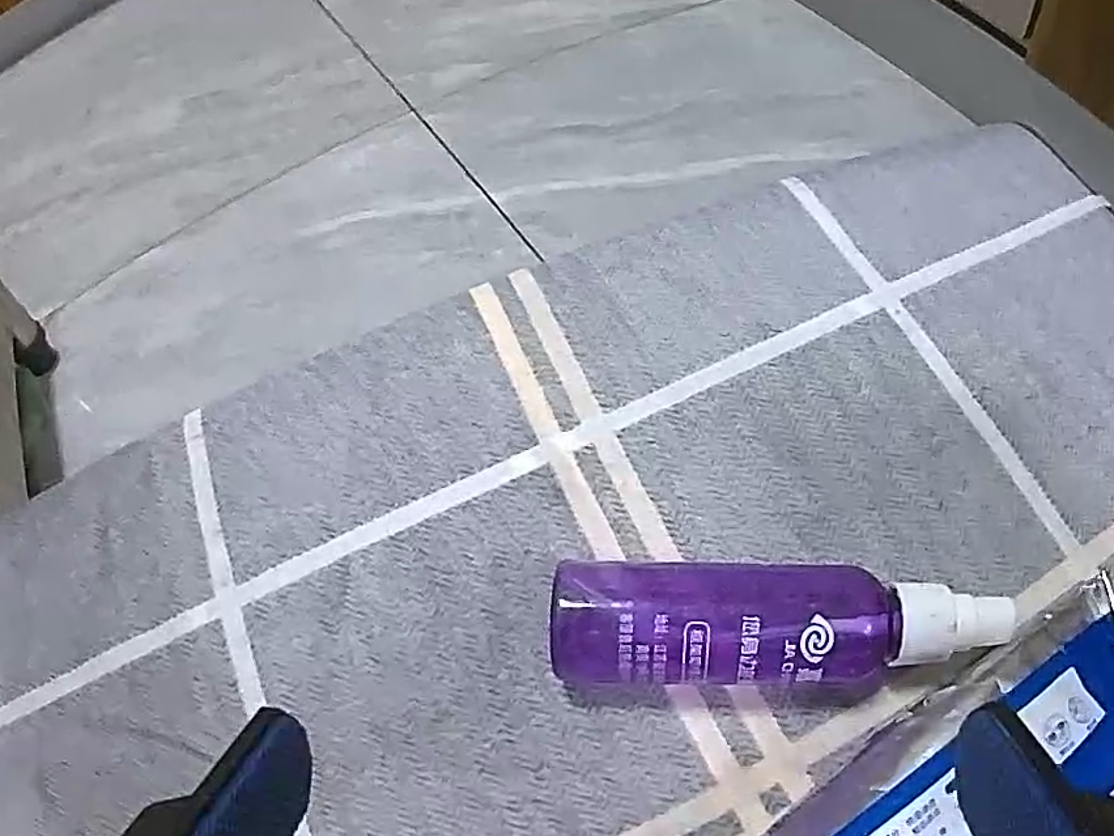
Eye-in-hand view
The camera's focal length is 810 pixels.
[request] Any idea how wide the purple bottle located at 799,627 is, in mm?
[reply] 30 millimetres
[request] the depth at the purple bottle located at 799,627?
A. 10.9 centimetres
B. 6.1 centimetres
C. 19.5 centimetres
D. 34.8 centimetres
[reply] C.
